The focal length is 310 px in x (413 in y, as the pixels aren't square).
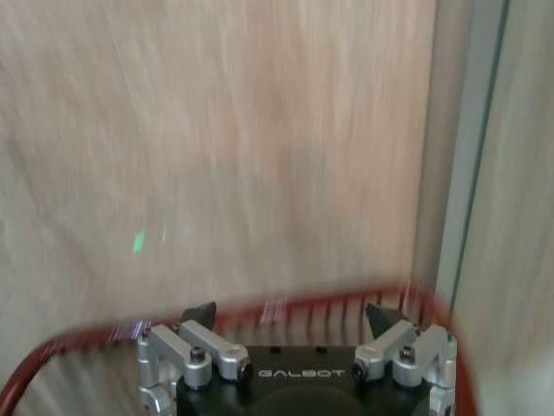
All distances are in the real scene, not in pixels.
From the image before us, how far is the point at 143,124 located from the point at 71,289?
0.156 m

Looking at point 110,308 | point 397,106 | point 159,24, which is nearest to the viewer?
point 159,24

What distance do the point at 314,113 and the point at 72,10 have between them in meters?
0.188

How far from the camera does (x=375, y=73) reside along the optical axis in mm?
262

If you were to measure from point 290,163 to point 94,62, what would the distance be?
0.167 metres

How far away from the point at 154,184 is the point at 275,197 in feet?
0.362

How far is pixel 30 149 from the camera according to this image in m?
0.255

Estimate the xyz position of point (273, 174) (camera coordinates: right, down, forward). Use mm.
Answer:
(-3, -23, 289)

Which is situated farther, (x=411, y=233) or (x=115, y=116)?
(x=411, y=233)

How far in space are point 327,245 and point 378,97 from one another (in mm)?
119

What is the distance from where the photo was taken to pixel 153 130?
10.27 inches

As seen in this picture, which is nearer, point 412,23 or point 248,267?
point 412,23

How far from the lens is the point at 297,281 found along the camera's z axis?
1.115 feet

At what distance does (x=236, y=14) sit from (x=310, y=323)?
0.230 metres

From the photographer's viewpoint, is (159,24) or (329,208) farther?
(329,208)

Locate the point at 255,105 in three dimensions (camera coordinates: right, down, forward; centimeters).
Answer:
(-1.8, -6.4, 26.3)

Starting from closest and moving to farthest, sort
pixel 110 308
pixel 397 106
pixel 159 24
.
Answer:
pixel 159 24
pixel 397 106
pixel 110 308

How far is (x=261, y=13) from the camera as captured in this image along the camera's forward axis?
0.773 feet

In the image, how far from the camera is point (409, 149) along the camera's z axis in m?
0.294

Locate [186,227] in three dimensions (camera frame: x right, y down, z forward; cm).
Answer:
(-8.7, 1.4, 30.1)

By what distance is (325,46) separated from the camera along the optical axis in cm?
25.0

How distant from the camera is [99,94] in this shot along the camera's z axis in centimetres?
24.5

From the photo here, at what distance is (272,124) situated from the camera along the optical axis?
0.271m
